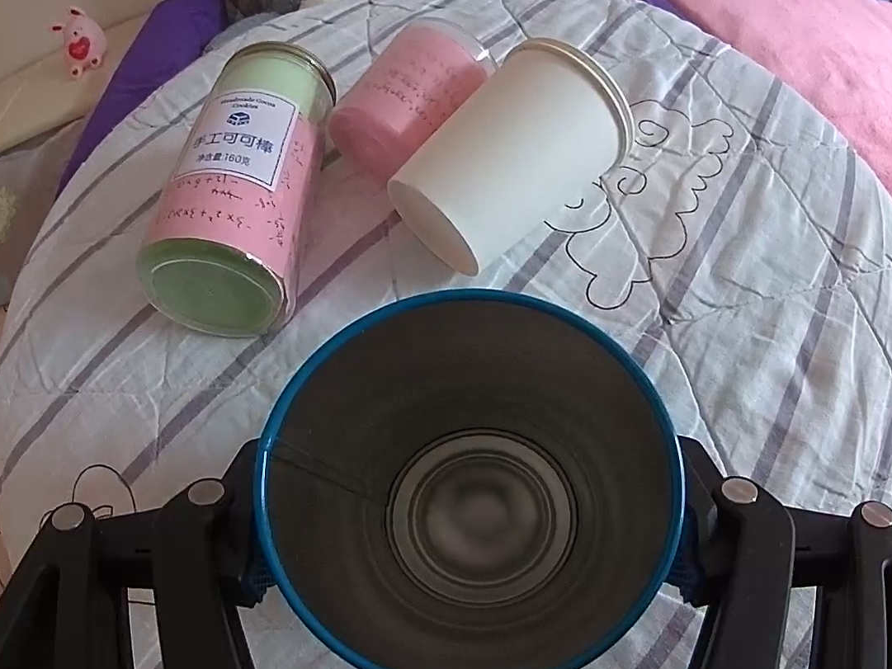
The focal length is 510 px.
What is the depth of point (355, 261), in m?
0.23
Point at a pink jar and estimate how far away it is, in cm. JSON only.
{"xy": [410, 101], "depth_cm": 21.8}
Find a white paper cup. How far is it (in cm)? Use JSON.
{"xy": [519, 146], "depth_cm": 19.4}
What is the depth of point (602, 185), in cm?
25.1
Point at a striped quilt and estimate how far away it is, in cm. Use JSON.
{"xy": [768, 294], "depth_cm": 20.4}
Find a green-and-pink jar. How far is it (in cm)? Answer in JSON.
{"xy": [240, 194], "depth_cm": 17.4}
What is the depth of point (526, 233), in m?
0.21
